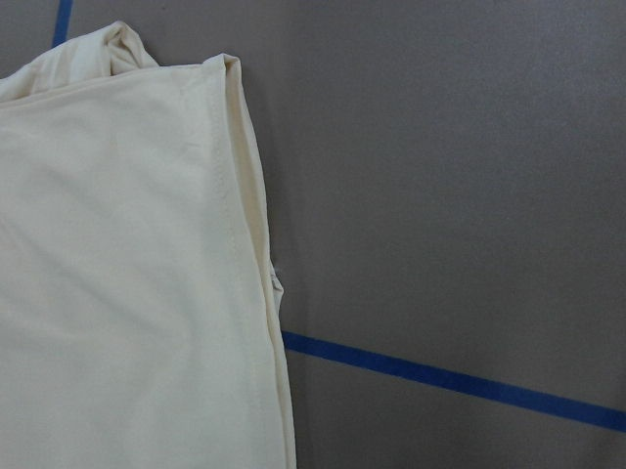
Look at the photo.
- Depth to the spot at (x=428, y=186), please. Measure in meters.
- 0.246 m
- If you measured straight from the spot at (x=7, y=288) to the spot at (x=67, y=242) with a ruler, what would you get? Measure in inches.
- 2.0 in
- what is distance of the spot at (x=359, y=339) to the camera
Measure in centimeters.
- 25.1 cm
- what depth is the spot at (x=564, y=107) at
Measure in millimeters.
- 232 mm
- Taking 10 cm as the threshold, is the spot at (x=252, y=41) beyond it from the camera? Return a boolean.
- true
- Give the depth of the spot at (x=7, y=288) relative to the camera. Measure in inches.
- 11.2 in
